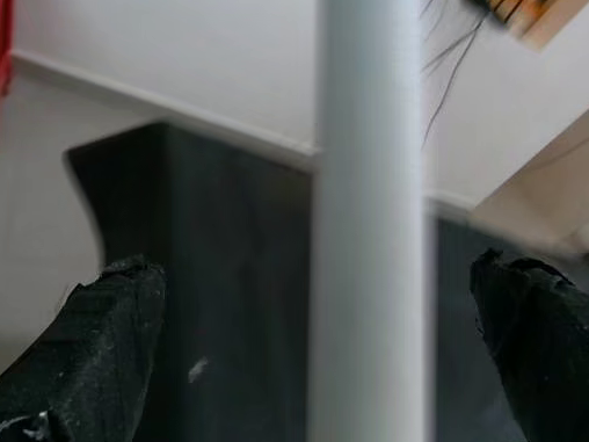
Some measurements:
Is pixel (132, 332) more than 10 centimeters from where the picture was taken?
nope
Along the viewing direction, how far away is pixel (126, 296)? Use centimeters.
7.9 centimeters
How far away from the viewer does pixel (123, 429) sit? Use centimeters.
7.6 centimeters
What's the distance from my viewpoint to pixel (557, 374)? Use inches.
2.9 inches
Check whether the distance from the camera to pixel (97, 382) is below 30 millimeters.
nope
